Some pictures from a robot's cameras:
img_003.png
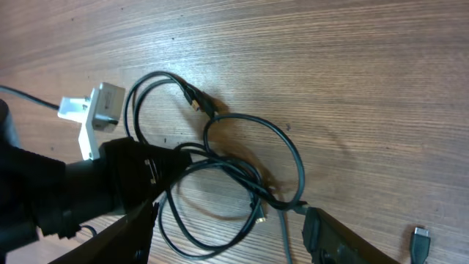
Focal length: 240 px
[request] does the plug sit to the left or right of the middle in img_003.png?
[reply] right
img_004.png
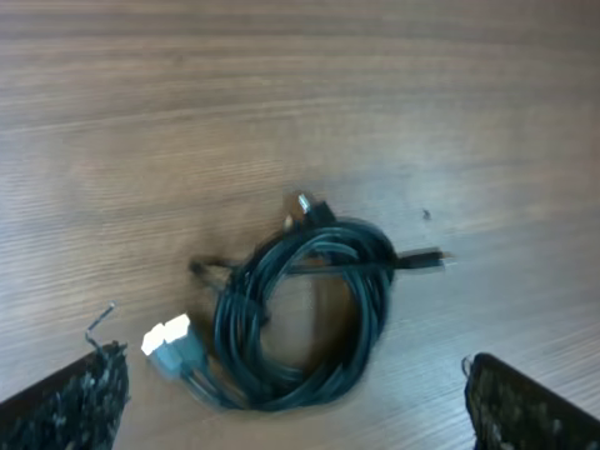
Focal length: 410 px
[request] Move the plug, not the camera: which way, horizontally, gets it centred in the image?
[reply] right
